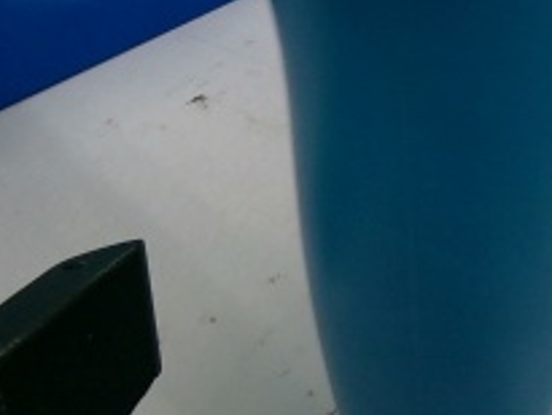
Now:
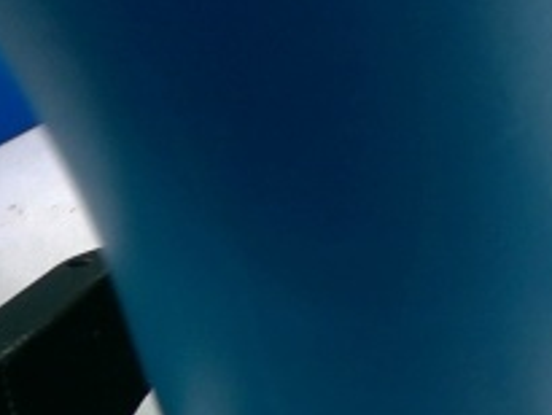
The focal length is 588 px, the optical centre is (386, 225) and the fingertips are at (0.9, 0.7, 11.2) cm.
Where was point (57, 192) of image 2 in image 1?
[148, 111]
